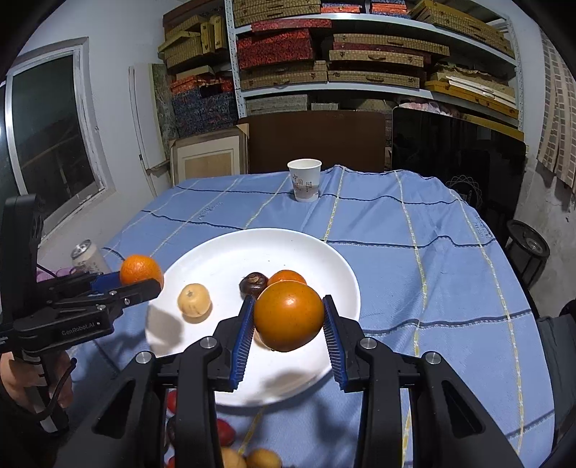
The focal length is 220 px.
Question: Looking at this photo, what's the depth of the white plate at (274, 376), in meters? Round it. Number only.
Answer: 0.19

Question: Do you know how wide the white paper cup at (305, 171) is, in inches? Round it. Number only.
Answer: 2

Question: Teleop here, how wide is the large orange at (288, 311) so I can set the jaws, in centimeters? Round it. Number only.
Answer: 4

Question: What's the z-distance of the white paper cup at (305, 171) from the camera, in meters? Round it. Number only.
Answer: 0.43

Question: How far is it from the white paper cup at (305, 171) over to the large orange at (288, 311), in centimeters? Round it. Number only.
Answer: 38

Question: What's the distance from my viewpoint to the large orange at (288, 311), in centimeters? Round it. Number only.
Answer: 10

